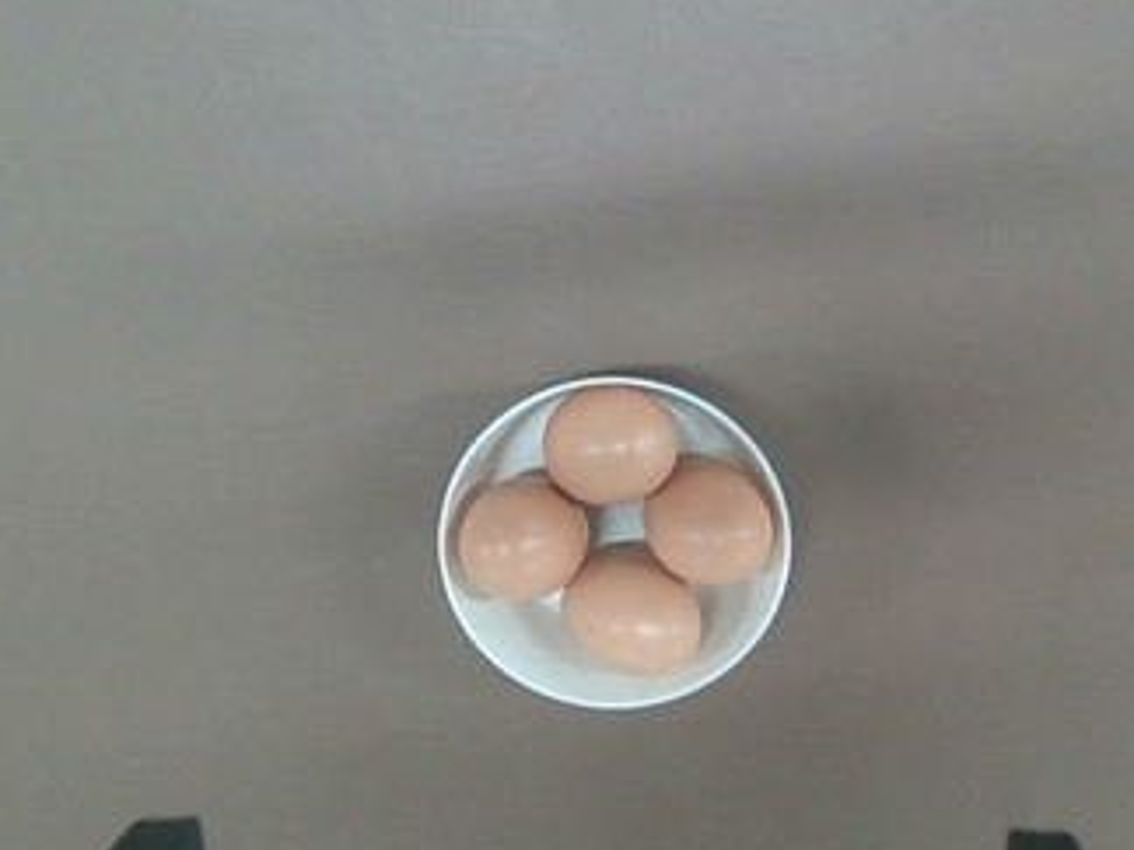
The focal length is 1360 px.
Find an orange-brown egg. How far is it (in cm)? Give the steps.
Location: (526, 536)
Edge pixels: (460, 536), (589, 536)
Apparent size = 589 - 460 = 129 px
Physical size ≈ 4.4 cm
Distance = focal length * physical size / apparent size = 1360 * 4.4 / 129 = 46.4 cm
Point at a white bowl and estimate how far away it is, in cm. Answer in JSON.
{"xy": [516, 631], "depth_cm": 47.5}
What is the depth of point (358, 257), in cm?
48.1
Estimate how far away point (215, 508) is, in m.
0.499
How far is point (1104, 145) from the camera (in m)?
0.479
